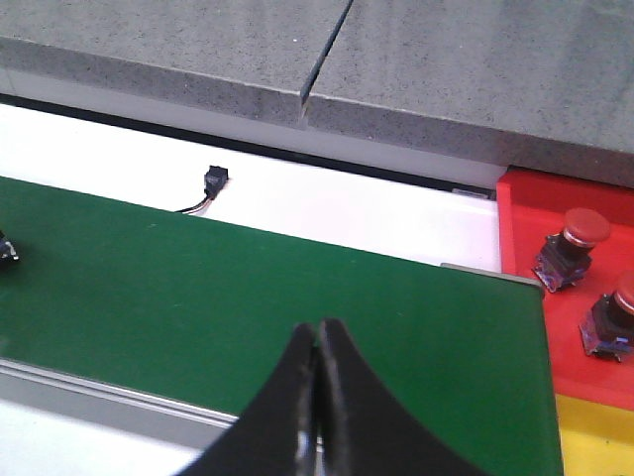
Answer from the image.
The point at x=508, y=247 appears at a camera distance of 17.6 inches.
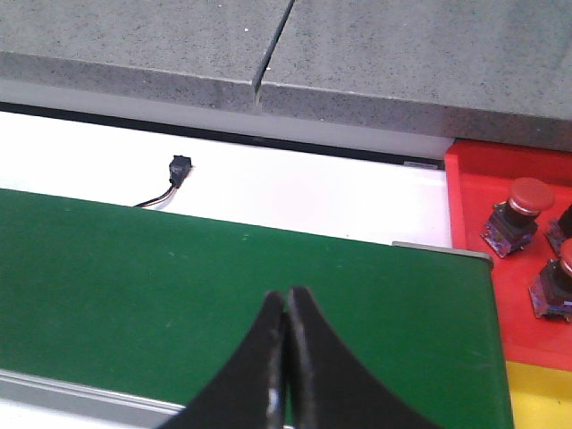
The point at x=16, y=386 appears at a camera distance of 11.8 inches.
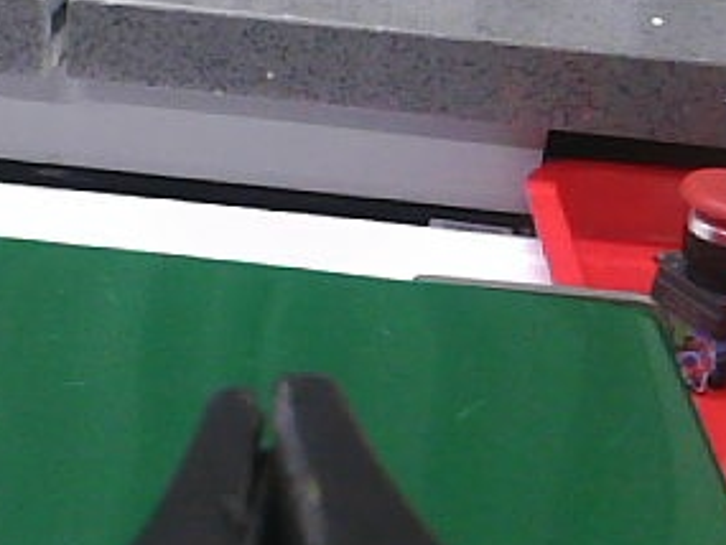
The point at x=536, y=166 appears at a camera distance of 22.4 inches.
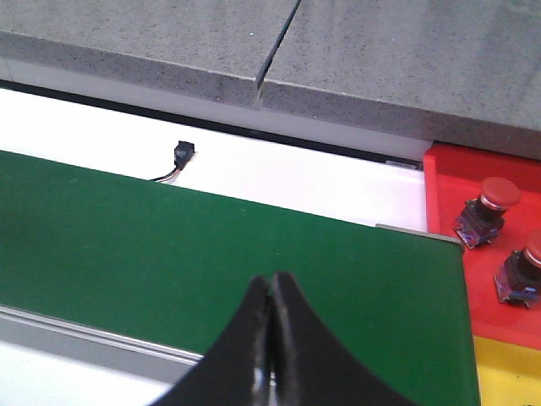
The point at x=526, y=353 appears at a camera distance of 13.7 inches.
